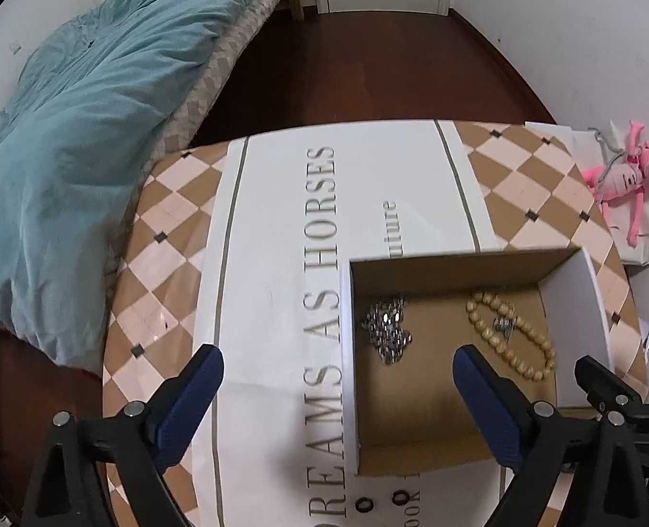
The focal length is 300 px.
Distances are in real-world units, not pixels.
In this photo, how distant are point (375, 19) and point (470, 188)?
189.7cm

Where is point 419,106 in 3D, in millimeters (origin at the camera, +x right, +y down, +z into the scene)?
(357, -595, 967)

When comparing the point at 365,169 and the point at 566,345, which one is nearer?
the point at 566,345

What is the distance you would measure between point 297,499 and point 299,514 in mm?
15

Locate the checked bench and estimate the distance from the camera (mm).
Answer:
(160,243), 275 mm

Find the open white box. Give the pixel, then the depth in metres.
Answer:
[418,400], 0.191 metres

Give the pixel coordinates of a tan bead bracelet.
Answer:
(509, 337)

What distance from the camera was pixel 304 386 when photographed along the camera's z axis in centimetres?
20.7

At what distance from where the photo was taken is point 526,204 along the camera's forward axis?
0.249m

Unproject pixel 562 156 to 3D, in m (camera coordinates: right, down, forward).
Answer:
(0.307, -0.141, 0.272)

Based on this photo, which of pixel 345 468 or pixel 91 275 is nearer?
pixel 345 468

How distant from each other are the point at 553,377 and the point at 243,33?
89.7 cm

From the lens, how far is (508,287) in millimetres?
214

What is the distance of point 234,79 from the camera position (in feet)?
3.886

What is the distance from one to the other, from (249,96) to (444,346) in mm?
1246

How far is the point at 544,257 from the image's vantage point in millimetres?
167

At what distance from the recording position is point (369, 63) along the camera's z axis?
1.133 metres

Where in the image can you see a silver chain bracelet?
(388, 329)

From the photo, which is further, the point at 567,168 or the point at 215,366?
the point at 567,168

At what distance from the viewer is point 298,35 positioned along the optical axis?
53.60 inches

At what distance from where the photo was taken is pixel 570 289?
16.5 centimetres
